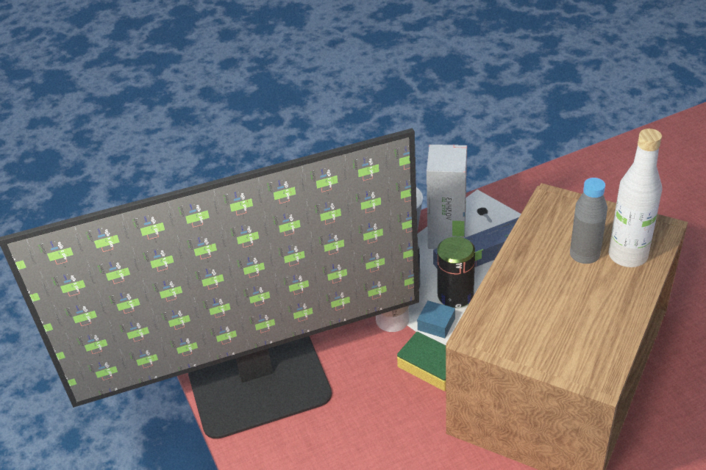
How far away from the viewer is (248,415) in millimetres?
1528

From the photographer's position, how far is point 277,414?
5.004 feet

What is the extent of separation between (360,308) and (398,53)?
6.889 ft

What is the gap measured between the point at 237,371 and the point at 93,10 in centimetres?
271.1

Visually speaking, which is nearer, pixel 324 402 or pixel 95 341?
pixel 95 341

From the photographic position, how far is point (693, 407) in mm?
1493

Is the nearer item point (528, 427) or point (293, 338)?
point (528, 427)

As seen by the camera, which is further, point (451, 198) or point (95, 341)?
point (451, 198)

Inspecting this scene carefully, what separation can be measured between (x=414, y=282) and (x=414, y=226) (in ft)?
0.409

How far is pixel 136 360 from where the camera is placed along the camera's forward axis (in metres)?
1.446

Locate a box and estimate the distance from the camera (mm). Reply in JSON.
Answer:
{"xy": [446, 192], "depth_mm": 1696}

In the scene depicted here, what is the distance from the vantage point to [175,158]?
3099 millimetres

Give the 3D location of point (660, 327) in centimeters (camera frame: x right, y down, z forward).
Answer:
(53.0, 15.9, 161.1)

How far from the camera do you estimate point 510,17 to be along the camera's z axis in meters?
3.616

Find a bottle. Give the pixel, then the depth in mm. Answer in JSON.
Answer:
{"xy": [637, 204], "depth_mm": 1350}

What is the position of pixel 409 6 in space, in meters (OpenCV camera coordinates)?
(0.228, -0.916, 3.729)

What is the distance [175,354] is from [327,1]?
102.69 inches

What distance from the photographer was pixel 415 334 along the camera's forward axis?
1599 millimetres

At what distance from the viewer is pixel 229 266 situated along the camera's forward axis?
1.384m
